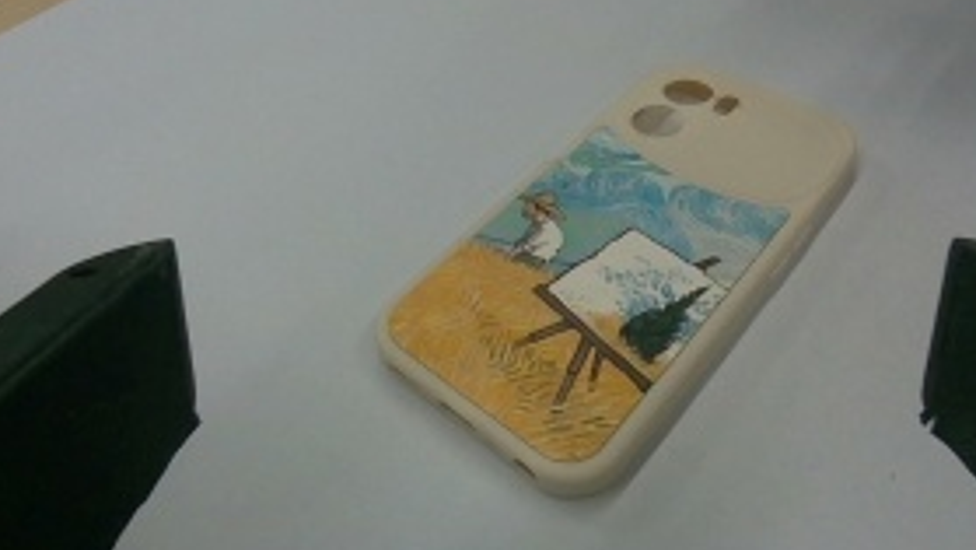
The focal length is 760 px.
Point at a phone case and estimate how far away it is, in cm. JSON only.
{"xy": [564, 324], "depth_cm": 21.3}
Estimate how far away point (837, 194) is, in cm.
25.6
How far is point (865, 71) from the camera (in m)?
0.307
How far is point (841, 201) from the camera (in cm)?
25.6
